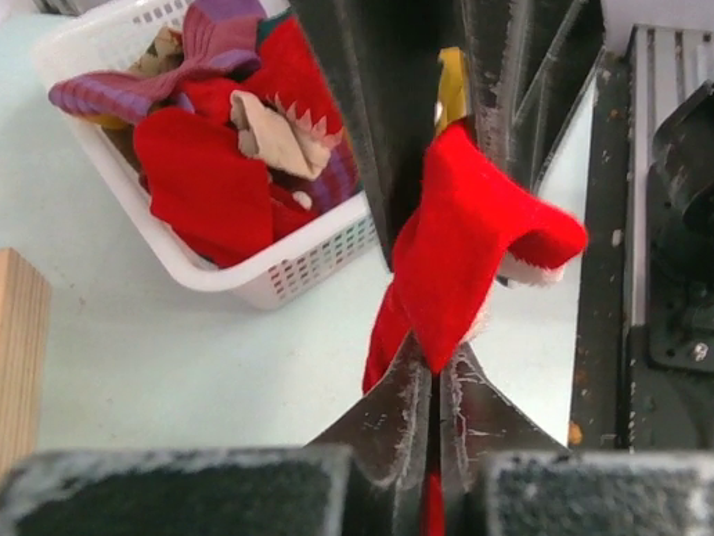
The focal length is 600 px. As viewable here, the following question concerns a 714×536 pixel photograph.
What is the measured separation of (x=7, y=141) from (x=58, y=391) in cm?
30.8

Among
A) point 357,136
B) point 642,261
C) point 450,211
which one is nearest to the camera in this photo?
point 450,211

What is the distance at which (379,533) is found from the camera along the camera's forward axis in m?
0.049

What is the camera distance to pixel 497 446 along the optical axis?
7.7cm

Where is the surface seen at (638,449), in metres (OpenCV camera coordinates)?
(0.187, 0.121, 0.370)

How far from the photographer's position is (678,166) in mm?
357

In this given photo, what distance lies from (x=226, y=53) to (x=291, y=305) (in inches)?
8.26

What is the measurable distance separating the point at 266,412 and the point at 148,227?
0.488 ft

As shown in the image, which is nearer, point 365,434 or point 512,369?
point 365,434

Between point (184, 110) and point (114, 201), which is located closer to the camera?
point (184, 110)

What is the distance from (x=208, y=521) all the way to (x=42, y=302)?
53.4 cm

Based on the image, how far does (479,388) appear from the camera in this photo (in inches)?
3.96

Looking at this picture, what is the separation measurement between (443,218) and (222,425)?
36.4 centimetres

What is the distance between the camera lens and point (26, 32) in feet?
2.502

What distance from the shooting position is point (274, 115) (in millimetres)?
436

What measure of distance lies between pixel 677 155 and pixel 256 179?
0.273m

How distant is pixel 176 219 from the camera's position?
402 millimetres

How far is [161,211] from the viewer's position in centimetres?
40.3

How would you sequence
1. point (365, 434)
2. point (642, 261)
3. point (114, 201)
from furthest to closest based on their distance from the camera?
point (114, 201) > point (642, 261) > point (365, 434)

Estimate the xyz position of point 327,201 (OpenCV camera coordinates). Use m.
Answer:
(-0.019, -0.048, 0.435)

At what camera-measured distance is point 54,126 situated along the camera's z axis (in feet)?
2.144

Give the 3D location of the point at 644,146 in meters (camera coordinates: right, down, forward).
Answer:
(0.267, -0.114, 0.521)
